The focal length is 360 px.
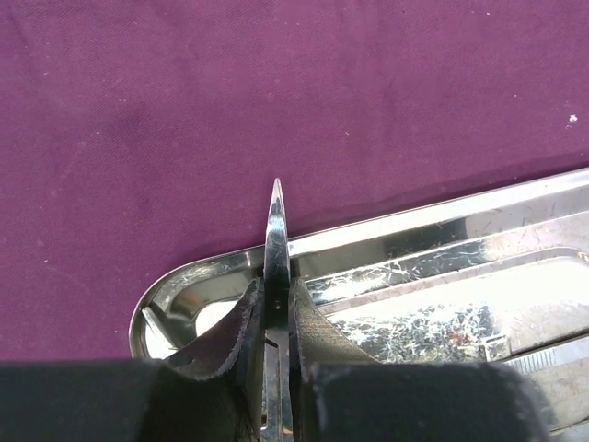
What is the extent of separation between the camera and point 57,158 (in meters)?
0.136

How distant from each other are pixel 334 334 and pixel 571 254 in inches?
5.22

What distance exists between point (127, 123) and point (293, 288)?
0.088 meters

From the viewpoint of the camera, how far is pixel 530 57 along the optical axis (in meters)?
0.142

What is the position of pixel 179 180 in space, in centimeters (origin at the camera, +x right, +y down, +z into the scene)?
(-4.8, -1.7, 14.1)

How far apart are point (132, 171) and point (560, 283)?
19.0cm

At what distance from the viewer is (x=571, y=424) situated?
0.172 m

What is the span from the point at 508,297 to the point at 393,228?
0.064 metres

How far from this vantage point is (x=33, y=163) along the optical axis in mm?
136

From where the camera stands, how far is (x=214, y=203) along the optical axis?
0.144 metres

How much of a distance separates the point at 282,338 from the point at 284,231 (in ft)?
0.143

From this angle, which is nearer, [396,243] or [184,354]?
[184,354]

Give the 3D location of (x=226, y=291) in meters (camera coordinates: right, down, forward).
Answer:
(-0.031, 0.028, 0.149)

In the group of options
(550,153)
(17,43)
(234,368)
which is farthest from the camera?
(550,153)

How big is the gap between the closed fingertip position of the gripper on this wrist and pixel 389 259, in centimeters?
4.7

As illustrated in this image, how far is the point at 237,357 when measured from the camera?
0.245 ft

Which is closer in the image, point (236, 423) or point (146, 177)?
point (236, 423)

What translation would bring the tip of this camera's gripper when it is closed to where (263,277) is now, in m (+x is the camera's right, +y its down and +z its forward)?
(-0.006, -0.003, -0.007)

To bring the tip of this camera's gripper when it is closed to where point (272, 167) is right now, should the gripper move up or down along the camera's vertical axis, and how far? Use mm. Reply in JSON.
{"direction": "up", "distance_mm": 47}

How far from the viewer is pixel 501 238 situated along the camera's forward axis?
0.154 meters

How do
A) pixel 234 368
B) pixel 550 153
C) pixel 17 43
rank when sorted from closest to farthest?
pixel 234 368, pixel 17 43, pixel 550 153

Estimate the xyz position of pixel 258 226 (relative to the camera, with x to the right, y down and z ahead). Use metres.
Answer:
(-0.017, 0.001, 0.146)

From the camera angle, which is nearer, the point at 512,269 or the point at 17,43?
the point at 17,43

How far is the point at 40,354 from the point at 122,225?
0.068 meters

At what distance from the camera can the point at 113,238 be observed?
14.3cm

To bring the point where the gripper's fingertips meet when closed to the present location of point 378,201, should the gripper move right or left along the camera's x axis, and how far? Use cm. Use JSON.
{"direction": "right", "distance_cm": 4.0}

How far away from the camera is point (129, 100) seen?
0.134 metres
